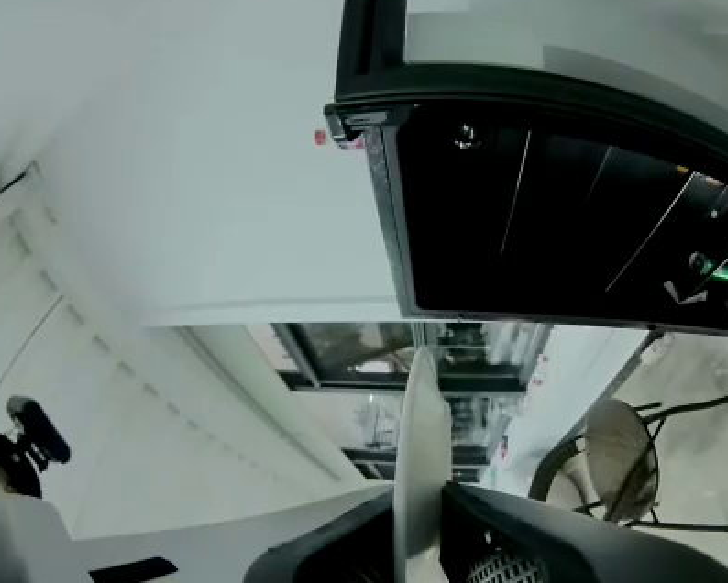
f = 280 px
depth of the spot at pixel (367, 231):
28.5 inches
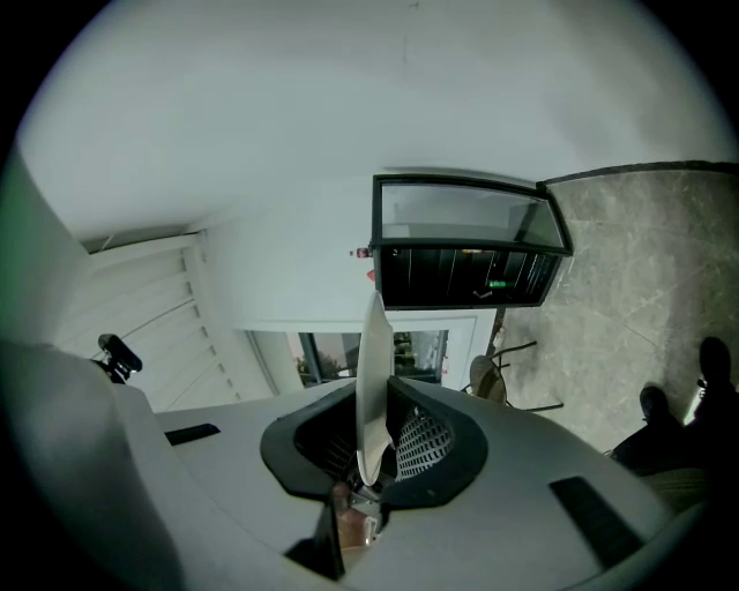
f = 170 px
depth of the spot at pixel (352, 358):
69.5 inches
